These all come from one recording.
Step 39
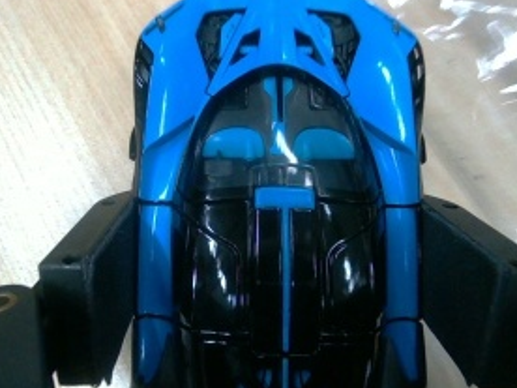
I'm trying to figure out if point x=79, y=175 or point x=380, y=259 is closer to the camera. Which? point x=380, y=259
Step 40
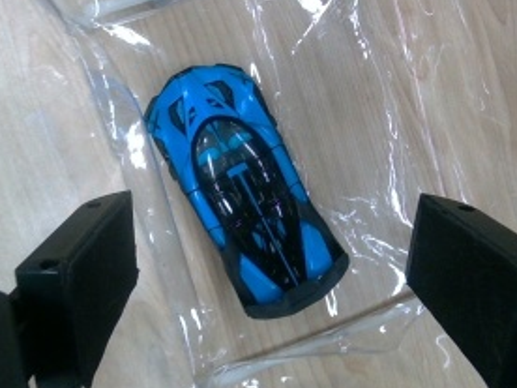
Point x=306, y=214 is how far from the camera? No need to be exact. 238 millimeters
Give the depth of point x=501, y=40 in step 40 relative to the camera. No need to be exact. 281 millimeters
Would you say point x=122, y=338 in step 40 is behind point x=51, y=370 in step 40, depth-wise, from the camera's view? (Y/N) Y
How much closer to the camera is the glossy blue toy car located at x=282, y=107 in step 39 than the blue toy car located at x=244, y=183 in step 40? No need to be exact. 149 millimeters
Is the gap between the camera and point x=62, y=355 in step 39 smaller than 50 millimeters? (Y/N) N
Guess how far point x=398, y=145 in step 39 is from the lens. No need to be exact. 82 millimeters
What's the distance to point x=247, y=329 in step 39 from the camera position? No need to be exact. 73 millimeters
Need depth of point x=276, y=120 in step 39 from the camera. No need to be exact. 80 millimeters
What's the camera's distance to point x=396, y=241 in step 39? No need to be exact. 82 millimeters
